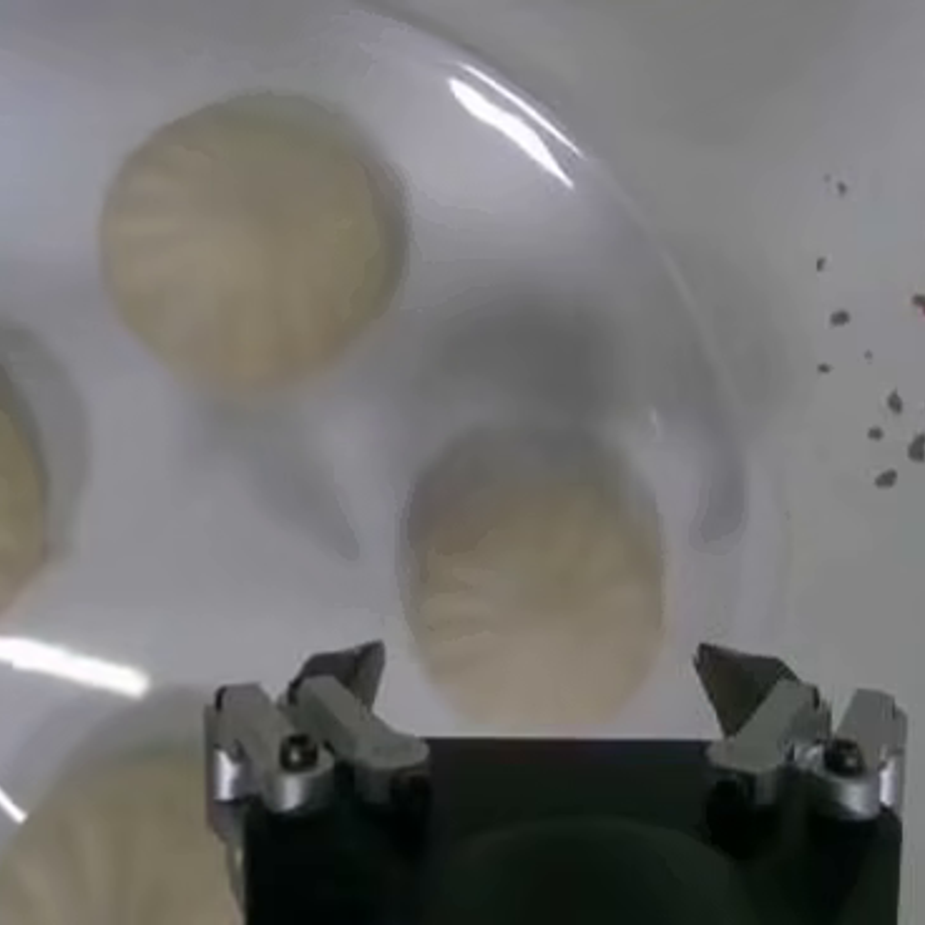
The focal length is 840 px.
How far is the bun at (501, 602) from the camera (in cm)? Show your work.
Physical size ≈ 7.6 cm
Edges: (413, 602), (659, 602)
Size in the image = 659 − 413 = 246 px
Distance = focal length × physical size / size in the image = 840 × 7.6 / 246 = 26.0 cm
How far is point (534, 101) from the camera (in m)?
0.28
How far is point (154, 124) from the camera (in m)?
0.24
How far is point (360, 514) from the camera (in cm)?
26.1
